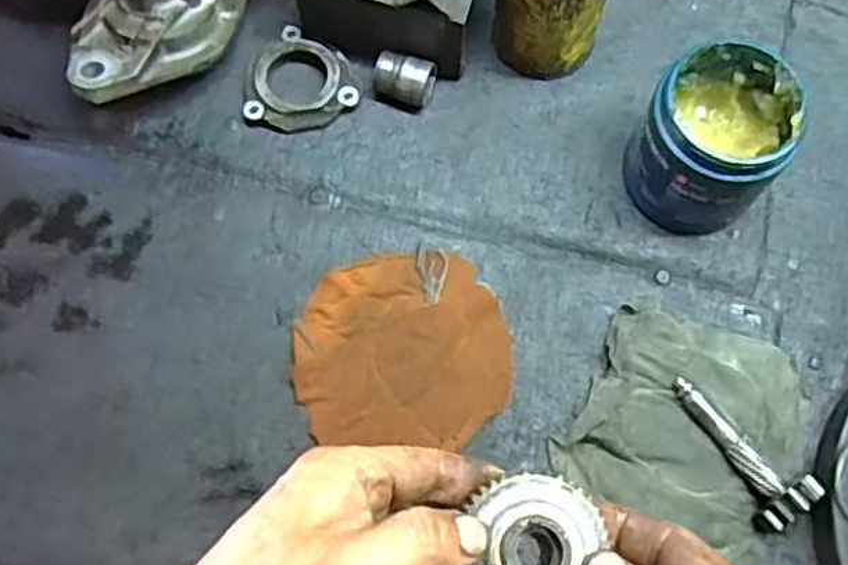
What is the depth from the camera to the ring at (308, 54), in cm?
59.0
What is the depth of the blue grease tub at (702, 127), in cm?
53.9
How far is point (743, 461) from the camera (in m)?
0.481
